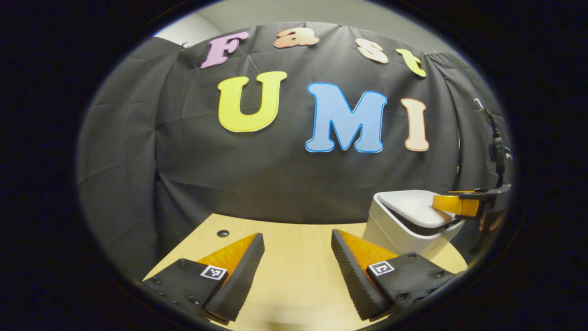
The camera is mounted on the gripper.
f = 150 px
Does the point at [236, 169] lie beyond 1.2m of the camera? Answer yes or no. no
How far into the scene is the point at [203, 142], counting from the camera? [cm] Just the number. 60.3
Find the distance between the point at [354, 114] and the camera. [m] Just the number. 0.552
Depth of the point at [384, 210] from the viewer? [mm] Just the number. 263
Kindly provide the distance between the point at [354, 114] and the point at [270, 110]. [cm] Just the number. 36.0
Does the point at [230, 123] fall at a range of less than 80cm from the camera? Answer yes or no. yes
